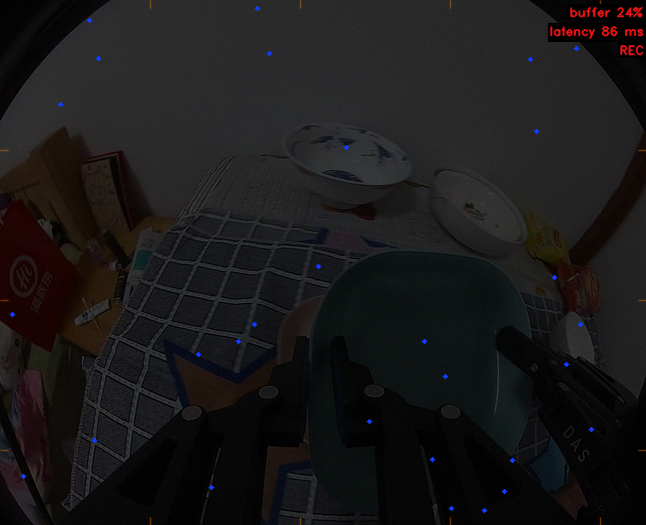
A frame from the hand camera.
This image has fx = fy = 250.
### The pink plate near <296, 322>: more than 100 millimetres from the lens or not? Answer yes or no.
Yes.

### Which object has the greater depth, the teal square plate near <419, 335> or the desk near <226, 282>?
The desk.

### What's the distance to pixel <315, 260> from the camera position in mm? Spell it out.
Two hundred seventy-one millimetres.

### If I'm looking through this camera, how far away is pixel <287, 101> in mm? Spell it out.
Three hundred thirty-one millimetres.

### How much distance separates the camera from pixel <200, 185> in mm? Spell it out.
Three hundred forty-seven millimetres.

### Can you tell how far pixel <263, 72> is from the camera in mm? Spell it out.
Two hundred eighty-nine millimetres.

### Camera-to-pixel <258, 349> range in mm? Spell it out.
Two hundred nine millimetres.

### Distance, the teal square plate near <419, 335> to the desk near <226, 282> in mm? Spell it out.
One hundred ninety-four millimetres.

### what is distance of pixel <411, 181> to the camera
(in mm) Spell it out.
Four hundred twenty-eight millimetres.

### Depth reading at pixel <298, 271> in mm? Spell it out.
Two hundred sixty millimetres.

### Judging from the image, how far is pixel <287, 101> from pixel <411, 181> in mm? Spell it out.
Two hundred seventy-one millimetres.

